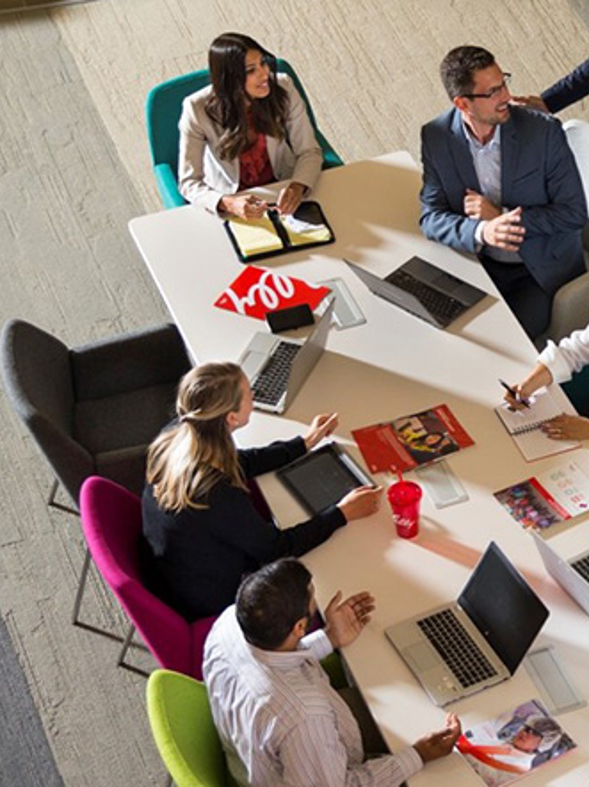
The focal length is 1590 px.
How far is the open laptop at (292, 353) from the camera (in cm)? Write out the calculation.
Opposite edges: (332, 295), (257, 410)
Actual size ≈ 42.1 cm
Apparent size = √((332 − 257)² + (410 − 295)²) = 137 px
Distance = focal length × actual size ÷ apparent size = 1590 × 42.1 ÷ 137 = 488.6 cm
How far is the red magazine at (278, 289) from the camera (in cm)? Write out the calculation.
Opposite edges: (213, 306), (329, 290)
Actual size ≈ 38.2 cm
Apparent size = √((329 − 213)² + (306 − 290)²) = 117 px
Distance = focal length × actual size ÷ apparent size = 1590 × 38.2 ÷ 117 = 519.1 cm
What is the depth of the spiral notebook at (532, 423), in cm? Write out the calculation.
Opposite edges: (508, 433), (573, 408)
Actual size ≈ 21.0 cm
Apparent size = √((573 − 508)² + (433 − 408)²) = 70 px
Distance = focal length × actual size ÷ apparent size = 1590 × 21.0 ÷ 70 = 477.0 cm
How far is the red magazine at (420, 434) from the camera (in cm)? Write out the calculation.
Opposite edges: (361, 456), (463, 426)
Actual size ≈ 31.3 cm
Apparent size = √((463 − 361)² + (456 − 426)²) = 106 px
Distance = focal length × actual size ÷ apparent size = 1590 × 31.3 ÷ 106 = 469.5 cm
